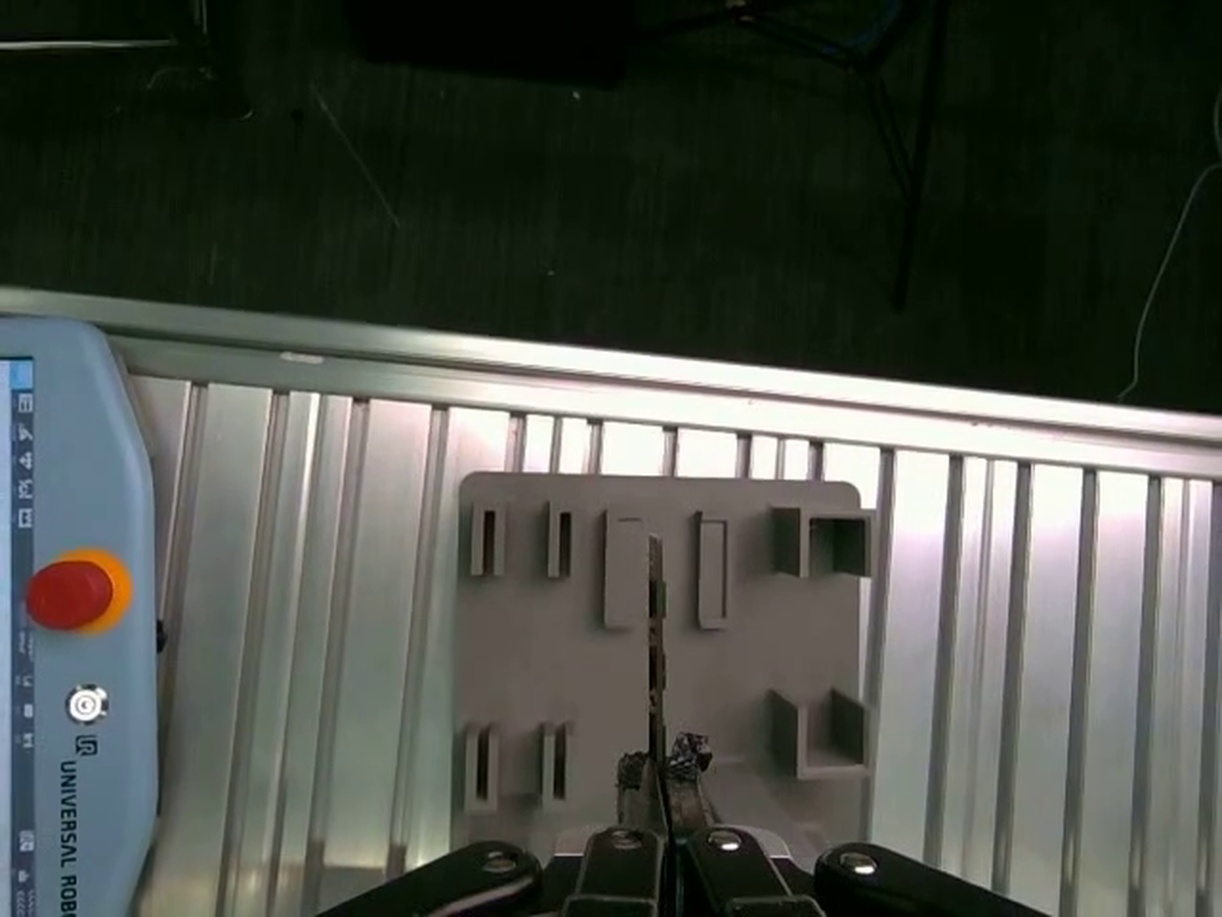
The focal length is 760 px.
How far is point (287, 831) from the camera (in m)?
0.37
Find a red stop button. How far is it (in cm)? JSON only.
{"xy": [69, 593], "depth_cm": 31.0}
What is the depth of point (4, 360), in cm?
33.3
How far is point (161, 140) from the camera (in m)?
1.16
